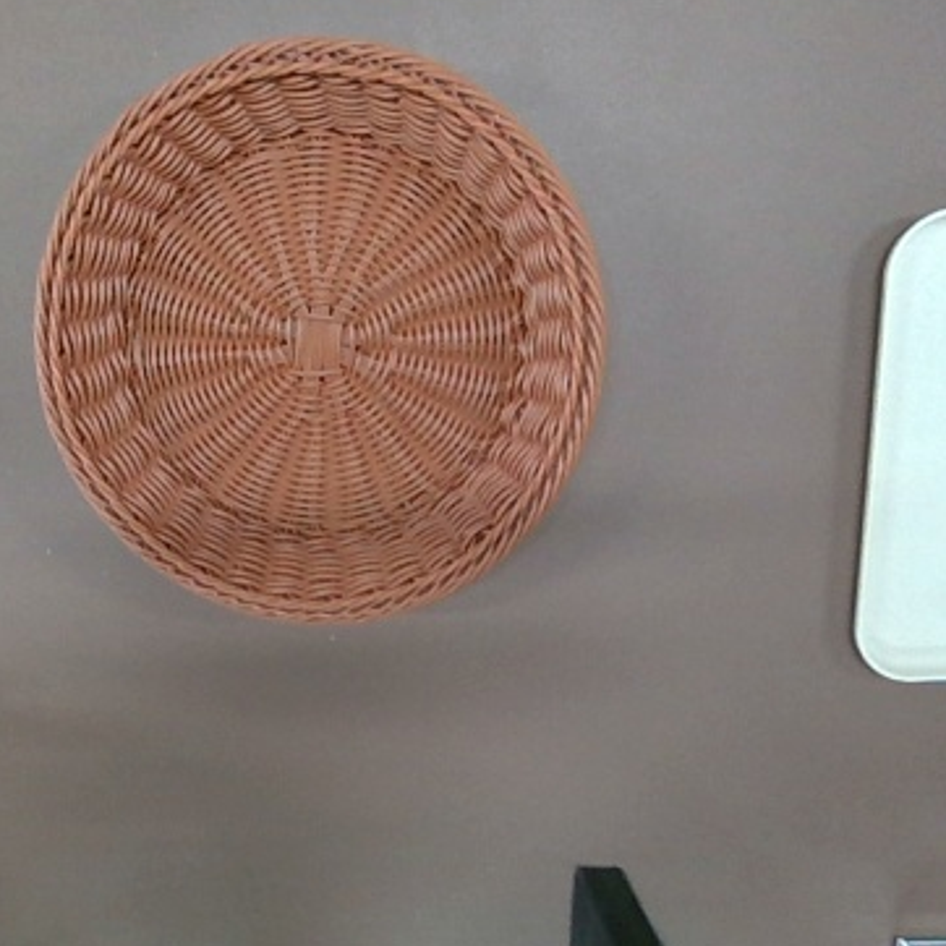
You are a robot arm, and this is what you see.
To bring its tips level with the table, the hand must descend 43.6 centimetres.
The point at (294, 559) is 2.8 centimetres above the table.
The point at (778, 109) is 0.0 centimetres above the table.
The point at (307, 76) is 4.3 centimetres above the table.
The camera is 57.9 centimetres above the table.
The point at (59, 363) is 5.2 centimetres above the table.
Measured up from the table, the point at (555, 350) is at 3.3 centimetres.
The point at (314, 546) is 2.0 centimetres above the table.
